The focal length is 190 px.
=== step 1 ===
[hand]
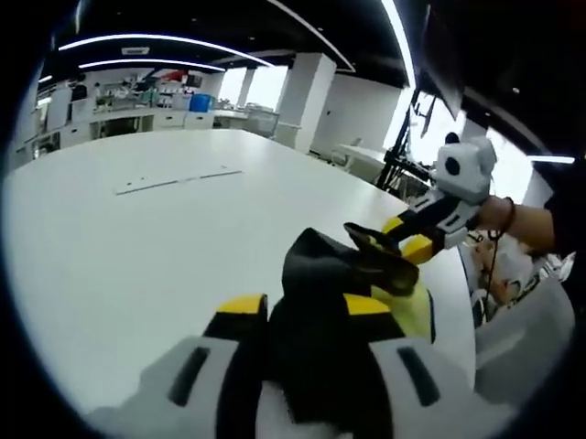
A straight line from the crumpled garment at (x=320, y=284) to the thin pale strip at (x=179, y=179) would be 35 centimeters long.
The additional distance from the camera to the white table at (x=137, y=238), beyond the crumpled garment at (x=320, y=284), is 5 centimeters.
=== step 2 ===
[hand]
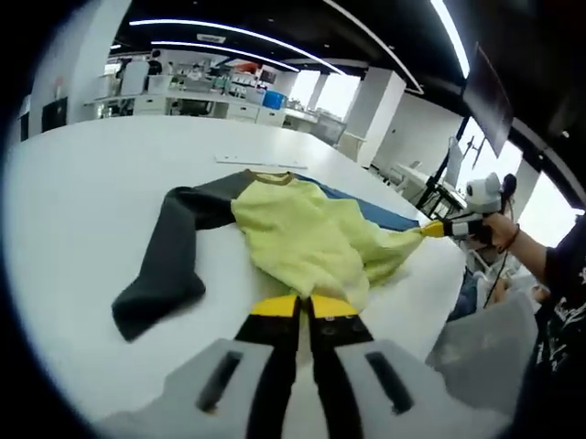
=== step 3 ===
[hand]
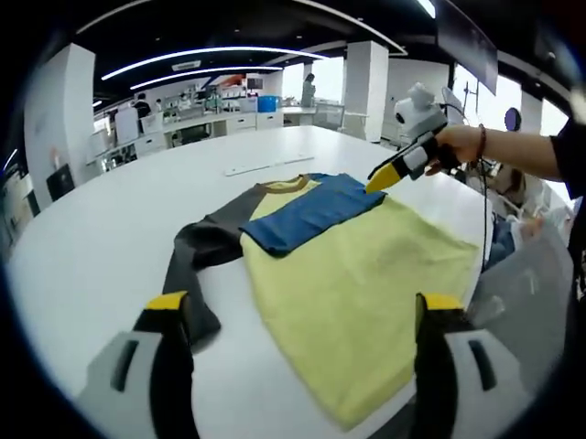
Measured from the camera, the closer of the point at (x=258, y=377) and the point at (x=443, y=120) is the point at (x=258, y=377).
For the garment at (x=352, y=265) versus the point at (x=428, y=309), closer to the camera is the point at (x=428, y=309).
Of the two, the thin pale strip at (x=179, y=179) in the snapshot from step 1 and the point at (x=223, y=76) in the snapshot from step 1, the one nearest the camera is the thin pale strip at (x=179, y=179) in the snapshot from step 1.
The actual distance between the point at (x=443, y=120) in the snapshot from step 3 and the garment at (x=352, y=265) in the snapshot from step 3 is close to 26 centimeters.
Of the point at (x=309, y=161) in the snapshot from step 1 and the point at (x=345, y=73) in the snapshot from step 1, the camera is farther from the point at (x=345, y=73) in the snapshot from step 1.
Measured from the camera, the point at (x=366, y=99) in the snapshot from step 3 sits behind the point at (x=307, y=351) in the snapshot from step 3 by 352 centimeters.
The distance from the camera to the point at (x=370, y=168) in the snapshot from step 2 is 495 centimeters.
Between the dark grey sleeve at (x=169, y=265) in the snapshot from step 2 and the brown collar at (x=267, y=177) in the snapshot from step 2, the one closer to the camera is the dark grey sleeve.
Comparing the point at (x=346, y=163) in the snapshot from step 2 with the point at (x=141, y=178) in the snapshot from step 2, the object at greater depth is the point at (x=346, y=163) in the snapshot from step 2.
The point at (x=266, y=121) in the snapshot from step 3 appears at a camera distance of 234 centimeters.
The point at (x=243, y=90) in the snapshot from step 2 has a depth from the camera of 461 centimeters.
